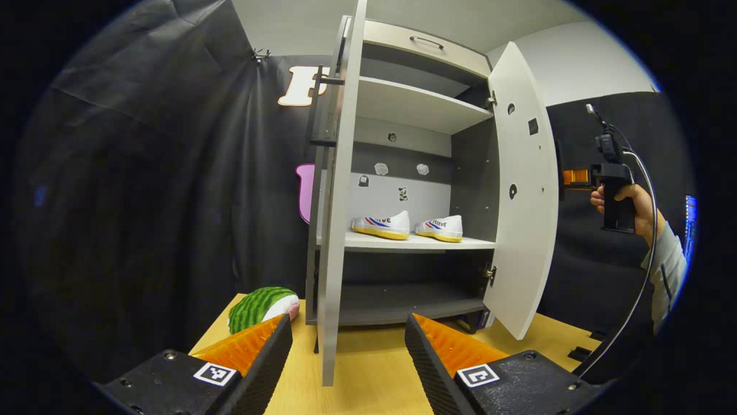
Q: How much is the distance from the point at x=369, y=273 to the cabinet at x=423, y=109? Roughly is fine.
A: Approximately 616 millimeters.
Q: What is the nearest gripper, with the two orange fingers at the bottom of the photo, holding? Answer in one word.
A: Nothing
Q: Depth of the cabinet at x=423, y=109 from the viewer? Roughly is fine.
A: About 630 millimeters from the camera.
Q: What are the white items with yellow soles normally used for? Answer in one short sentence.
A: They are worn on the feet for walking or sports.
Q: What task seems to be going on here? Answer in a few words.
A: Storing or retrieving shoes
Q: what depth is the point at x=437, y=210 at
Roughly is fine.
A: Looks like 818 millimeters.
